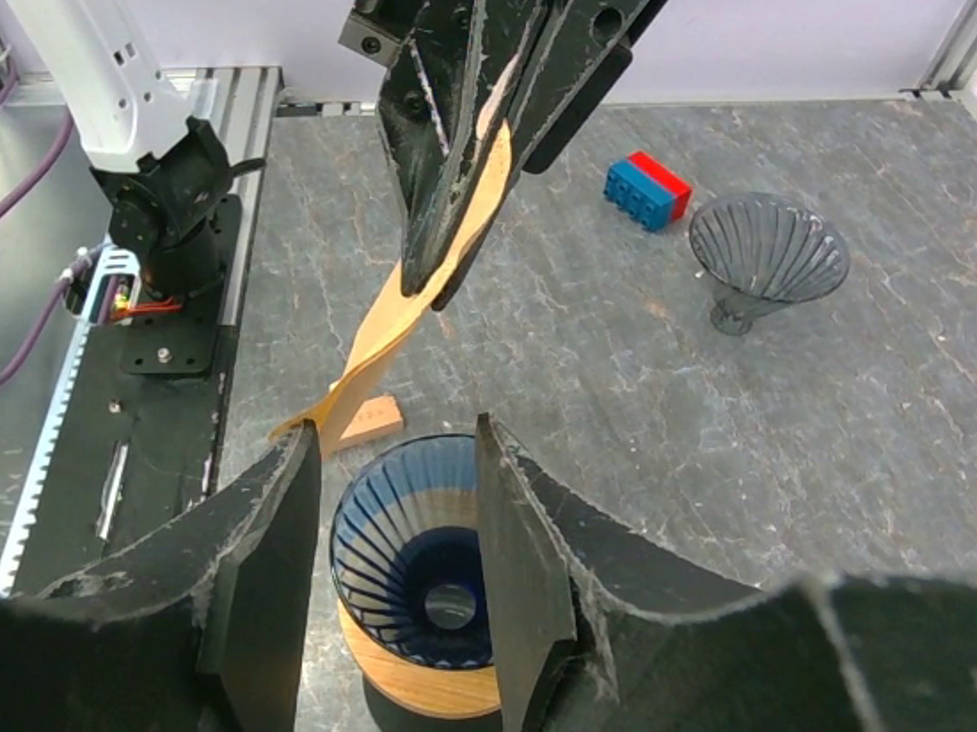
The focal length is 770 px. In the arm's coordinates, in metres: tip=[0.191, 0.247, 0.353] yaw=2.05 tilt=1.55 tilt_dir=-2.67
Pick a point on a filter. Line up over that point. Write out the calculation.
Filter: at (405, 551)
Where the gripper would land: (403, 682)
Gap right in the image ≈ 0.001 m
Gap up in the image ≈ 0.061 m
Image right, in the arm's axes = (cos(yaw), sin(yaw)) = (cos(2.05), sin(2.05)) = (-0.461, 0.887)
Image up, in the arm's axes = (-sin(yaw), cos(yaw)) = (-0.887, -0.461)
Move = gap right * image right + gap up * image up = 0.001 * (-0.461, 0.887) + 0.061 * (-0.887, -0.461) = (-0.055, -0.027) m
Goal = tip + move = (0.191, 0.247) + (-0.055, -0.027) = (0.136, 0.220) m
Distance to move = sqrt((-0.055)^2 + (-0.027)^2) = 0.061 m
Already lined up (within 0.02 m)? 0.061 >= 0.02, so no
